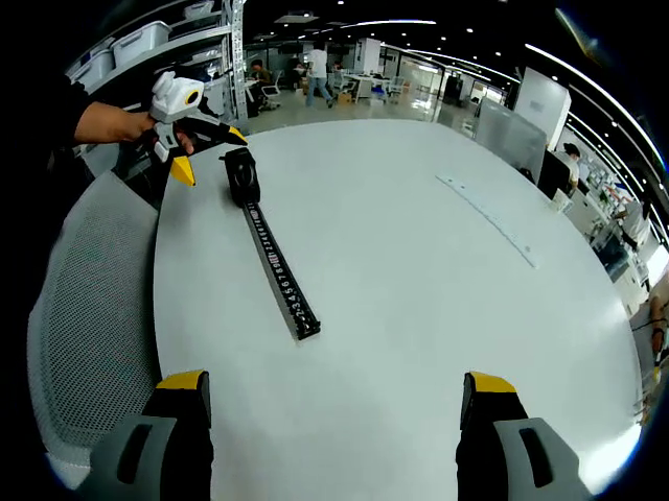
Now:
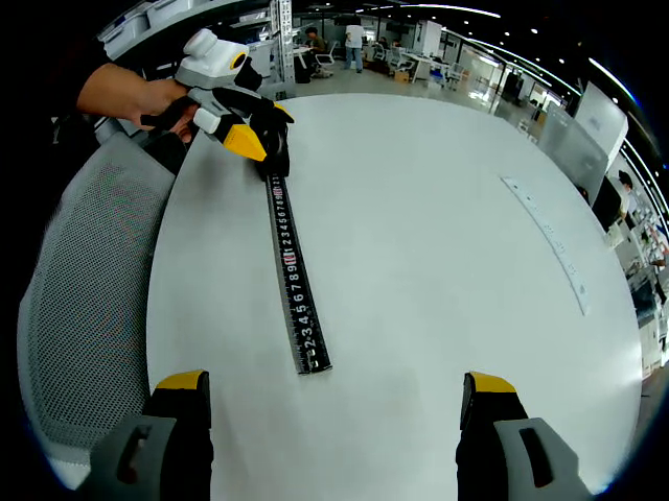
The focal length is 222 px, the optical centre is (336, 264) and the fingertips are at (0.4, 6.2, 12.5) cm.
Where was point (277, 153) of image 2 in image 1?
[250, 184]
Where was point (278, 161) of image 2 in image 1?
[251, 189]
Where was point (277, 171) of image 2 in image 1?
[250, 198]
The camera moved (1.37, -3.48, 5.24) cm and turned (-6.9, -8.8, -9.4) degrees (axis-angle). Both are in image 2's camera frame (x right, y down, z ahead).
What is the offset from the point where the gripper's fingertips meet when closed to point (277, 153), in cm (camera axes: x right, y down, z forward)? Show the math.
Same point in image 1: (250, 184)
Lens distortion: too large to triangulate
Depth ≈ 25.1 cm
Right of the camera ≈ -7.6 cm
Down from the camera ≈ -14.2 cm
From the fingertips = (right, down, depth) - fingertips = (-7.6, -14.2, 25.1) - (0.4, 6.2, 12.5) = (-8.0, -20.4, 12.6) cm
Between the fingers? no
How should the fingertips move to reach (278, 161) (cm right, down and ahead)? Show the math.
Same point in image 1: (251, 189)
Lens distortion: too large to triangulate
Depth ≈ 25.6 cm
Right of the camera ≈ -7.5 cm
Down from the camera ≈ -13.4 cm
From the fingertips = (right, down, depth) - fingertips = (-7.5, -13.4, 25.6) - (0.4, 6.2, 12.5) = (-7.9, -19.6, 13.1) cm
Between the fingers? no
